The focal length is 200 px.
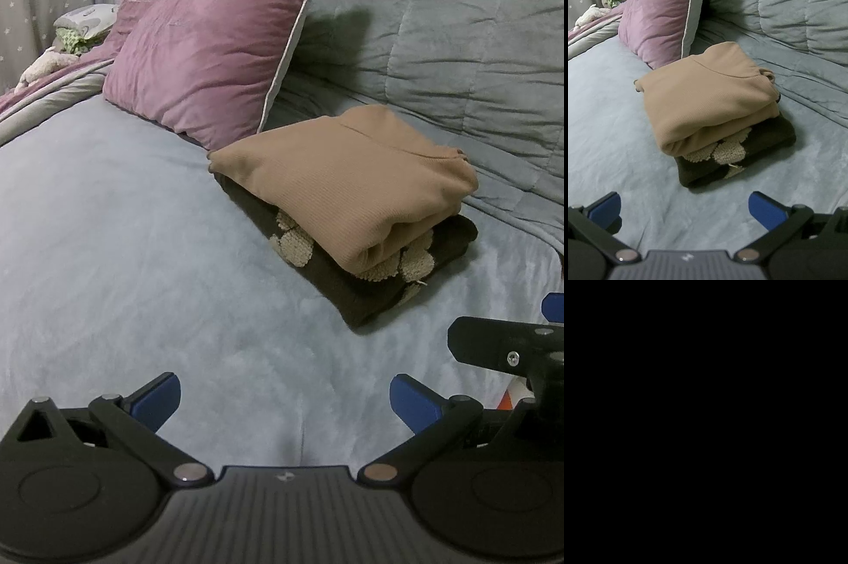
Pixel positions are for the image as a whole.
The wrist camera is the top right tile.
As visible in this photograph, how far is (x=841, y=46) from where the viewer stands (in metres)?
0.252

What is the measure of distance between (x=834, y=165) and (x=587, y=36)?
1151 millimetres

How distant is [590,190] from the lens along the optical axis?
32.5 centimetres

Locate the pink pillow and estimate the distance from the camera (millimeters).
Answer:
(663, 8), 392 millimeters

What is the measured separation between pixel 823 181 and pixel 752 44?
1.168 ft

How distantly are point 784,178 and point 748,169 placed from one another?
5.6 cm

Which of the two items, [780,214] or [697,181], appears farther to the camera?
[697,181]

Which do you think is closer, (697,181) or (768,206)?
(768,206)

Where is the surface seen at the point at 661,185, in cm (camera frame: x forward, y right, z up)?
(31.3, -7.3, -7.2)

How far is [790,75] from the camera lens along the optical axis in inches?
14.99

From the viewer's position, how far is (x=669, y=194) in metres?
0.301

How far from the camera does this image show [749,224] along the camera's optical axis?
0.254m

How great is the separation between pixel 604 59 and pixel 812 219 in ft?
2.771

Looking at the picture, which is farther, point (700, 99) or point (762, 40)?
point (762, 40)

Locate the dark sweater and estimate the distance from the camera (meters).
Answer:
(763, 146), 0.276 meters

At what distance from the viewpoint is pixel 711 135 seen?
10.26 inches

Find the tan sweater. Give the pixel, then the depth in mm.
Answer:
(707,102), 243 mm

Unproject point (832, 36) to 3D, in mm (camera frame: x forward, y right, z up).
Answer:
(259, 207, 168)

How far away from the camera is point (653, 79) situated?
1.030 feet

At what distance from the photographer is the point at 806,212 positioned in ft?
0.258
